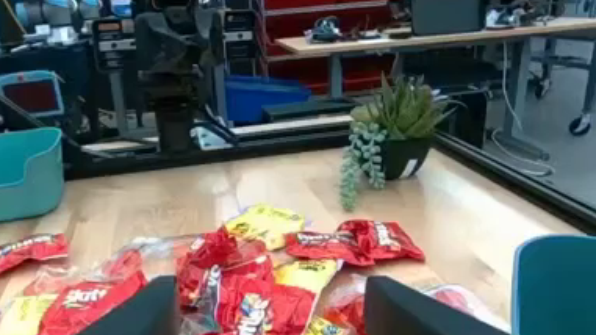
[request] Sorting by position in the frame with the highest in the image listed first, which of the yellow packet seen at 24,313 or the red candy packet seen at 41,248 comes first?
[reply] the red candy packet
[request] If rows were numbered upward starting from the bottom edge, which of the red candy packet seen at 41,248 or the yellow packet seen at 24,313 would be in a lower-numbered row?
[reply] the yellow packet
